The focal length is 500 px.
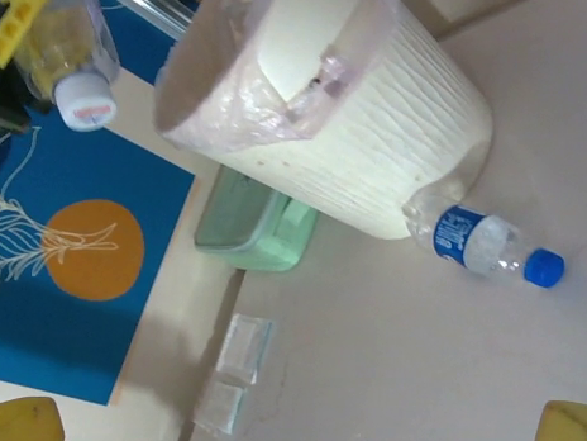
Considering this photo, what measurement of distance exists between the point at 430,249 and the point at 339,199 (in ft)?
0.35

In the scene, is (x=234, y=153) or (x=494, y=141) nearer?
(x=234, y=153)

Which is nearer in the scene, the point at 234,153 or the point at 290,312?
the point at 234,153

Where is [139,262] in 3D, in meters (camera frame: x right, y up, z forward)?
(-0.256, -0.071, 0.827)

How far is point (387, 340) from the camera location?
546 mm

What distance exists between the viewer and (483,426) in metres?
0.42

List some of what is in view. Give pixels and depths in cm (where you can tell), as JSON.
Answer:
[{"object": "small clear plastic container", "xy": [237, 370]}, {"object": "pale-green lidded box", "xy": [253, 226], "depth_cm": 72.1}]

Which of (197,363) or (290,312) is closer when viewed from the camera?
(290,312)

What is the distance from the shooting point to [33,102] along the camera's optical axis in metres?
0.33

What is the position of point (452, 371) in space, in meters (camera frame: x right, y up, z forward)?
(0.151, -0.144, 0.466)

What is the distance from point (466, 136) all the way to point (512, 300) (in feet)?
0.59

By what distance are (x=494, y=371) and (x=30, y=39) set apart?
435 millimetres

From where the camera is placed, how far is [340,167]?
0.49m

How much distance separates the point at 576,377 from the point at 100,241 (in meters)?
0.68

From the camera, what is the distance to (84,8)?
0.32 m

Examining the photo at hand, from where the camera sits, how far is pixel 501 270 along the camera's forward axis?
17.69 inches

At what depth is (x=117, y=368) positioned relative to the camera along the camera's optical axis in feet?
2.59

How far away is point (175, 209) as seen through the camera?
2.862 feet
